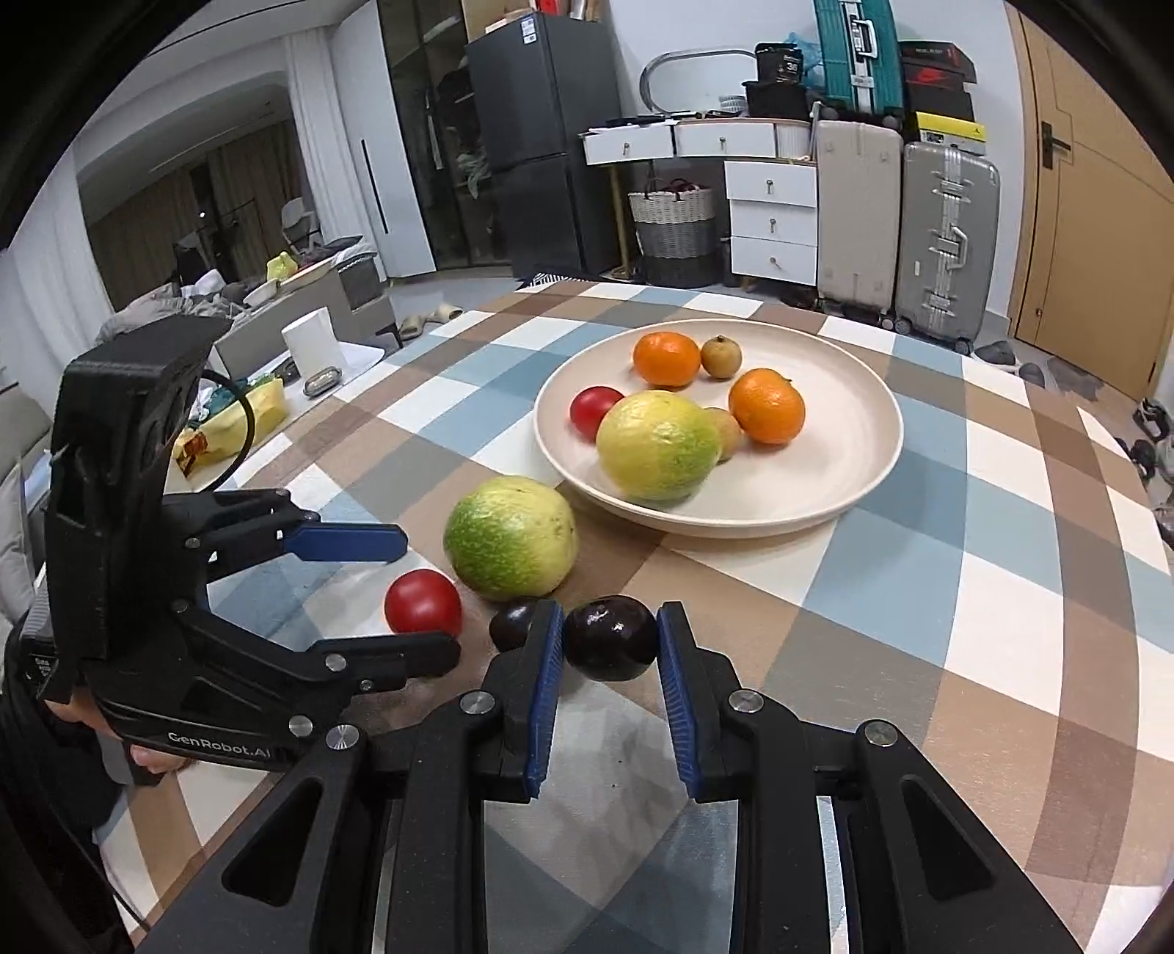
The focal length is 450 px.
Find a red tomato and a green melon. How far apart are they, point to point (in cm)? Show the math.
Red tomato: at (423, 602), depth ~ 15.0 cm
Green melon: at (511, 538), depth ~ 15.3 cm
Difference in the image plane ~ 4.1 cm
Depth difference = 15.3 - 15.0 = 0.3 cm
Straight-line distance = sqrt(difference in the image plane**2 + depth difference**2) = sqrt(4.1**2 + 0.3**2) = 4.1 cm
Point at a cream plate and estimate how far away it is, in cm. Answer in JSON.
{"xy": [858, 412], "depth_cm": 23.3}
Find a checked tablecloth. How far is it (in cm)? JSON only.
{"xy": [916, 588], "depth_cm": 15.7}
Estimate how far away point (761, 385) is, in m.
0.212
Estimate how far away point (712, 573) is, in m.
0.182
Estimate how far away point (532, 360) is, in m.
0.356
